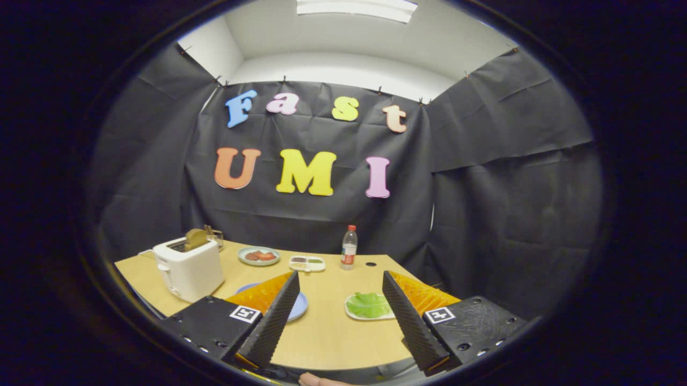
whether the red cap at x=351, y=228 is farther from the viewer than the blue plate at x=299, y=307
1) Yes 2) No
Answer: 1
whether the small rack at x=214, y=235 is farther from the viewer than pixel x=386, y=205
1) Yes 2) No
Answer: 2
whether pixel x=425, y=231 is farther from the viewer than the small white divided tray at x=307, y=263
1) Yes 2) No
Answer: 1
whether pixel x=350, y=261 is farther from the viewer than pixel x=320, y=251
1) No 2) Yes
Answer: 1
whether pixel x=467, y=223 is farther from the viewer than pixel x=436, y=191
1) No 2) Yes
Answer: 1
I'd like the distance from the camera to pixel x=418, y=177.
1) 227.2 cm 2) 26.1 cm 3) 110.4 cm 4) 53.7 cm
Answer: 3
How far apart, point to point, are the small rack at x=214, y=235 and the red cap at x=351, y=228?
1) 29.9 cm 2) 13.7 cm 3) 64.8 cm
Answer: 3
